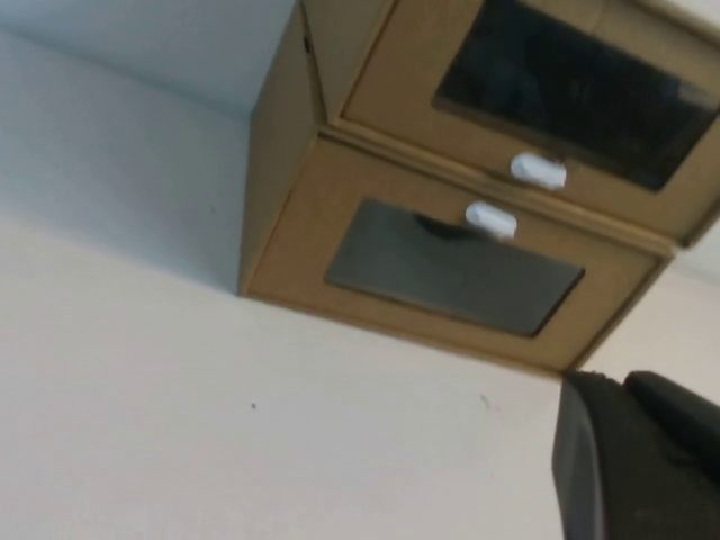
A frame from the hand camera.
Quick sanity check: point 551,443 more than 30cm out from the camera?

yes

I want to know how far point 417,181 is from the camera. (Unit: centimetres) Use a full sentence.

Measured from the camera, point 417,181 is 42.5cm away.

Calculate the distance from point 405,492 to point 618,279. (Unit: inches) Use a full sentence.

A straight line from point 405,492 to point 618,279 would be 8.9in long.

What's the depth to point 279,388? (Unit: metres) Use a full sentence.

The depth of point 279,388 is 0.410m.

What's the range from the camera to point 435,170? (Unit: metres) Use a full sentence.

In this image, the depth of point 435,170 is roughly 0.418m.

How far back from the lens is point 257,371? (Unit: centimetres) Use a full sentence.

From the viewpoint of this photo, point 257,371 is 41.3cm away.

